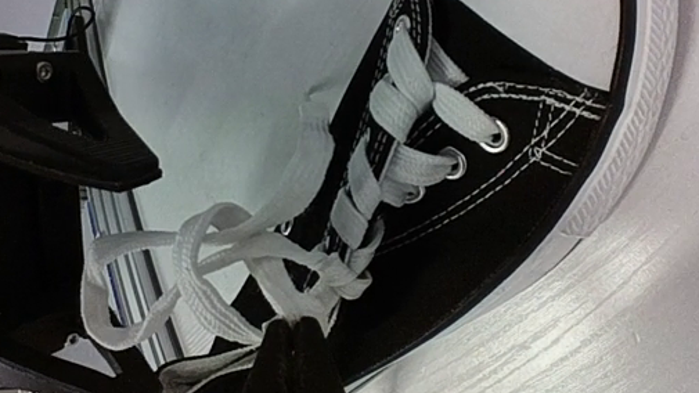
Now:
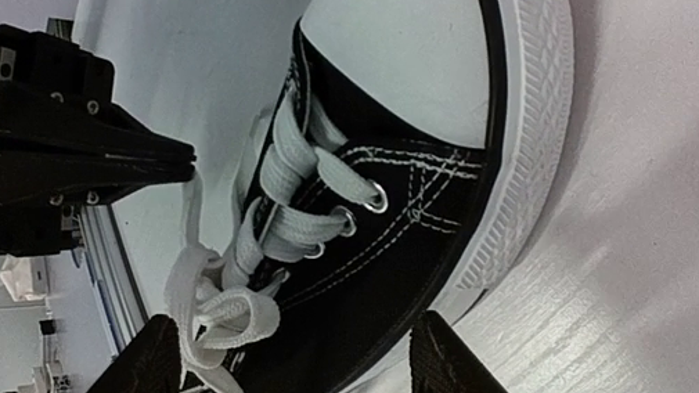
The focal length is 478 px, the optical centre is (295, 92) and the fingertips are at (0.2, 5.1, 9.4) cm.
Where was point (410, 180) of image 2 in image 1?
[537, 117]
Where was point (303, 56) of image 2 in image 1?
out of view
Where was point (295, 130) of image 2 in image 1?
[418, 63]
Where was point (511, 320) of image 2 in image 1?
[593, 276]
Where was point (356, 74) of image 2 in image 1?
[486, 10]
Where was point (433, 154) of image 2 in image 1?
[565, 91]
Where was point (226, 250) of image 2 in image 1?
[318, 192]
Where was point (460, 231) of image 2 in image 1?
[575, 173]
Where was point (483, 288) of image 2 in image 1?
[580, 237]
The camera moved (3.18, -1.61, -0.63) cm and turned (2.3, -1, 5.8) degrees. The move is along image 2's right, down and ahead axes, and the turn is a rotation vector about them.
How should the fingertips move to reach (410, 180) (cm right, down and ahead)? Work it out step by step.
Match in image 1: (537, 117)
Lens distortion: too large to triangulate
Depth ≈ 10.6 cm
Right of the camera = (x - centre x) * depth / focal length = (410 - 295) * 10.6 / 478 = 2.6 cm
Down from the camera = (y - centre y) * depth / focal length = (180 - 92) * 10.6 / 478 = 2.0 cm
Offset = (right, down, depth) - fingertips = (2.6, 2.0, 10.6) - (0.2, 5.1, 9.4) = (2.4, -3.1, 1.2) cm
Between the fingers? no
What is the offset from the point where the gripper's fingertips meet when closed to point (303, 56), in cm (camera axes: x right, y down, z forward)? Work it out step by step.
Match in image 1: out of view, so can't triangulate
Depth ≈ 13.2 cm
Right of the camera = (x - centre x) * depth / focal length = (303 - 295) * 13.2 / 478 = 0.2 cm
Down from the camera = (y - centre y) * depth / focal length = (56 - 92) * 13.2 / 478 = -1.0 cm
Offset = (right, down, depth) - fingertips = (0.2, -1.0, 13.2) - (0.2, 5.1, 9.4) = (0.0, -6.1, 3.8) cm
Between the fingers? no
